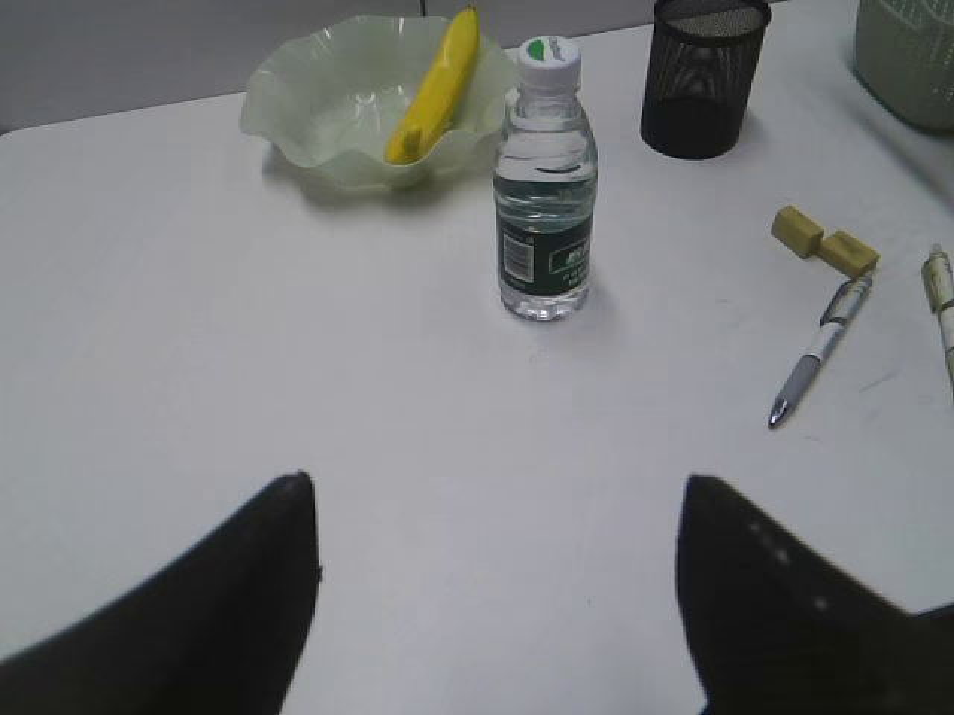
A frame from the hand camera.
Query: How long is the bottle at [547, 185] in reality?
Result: 170 millimetres
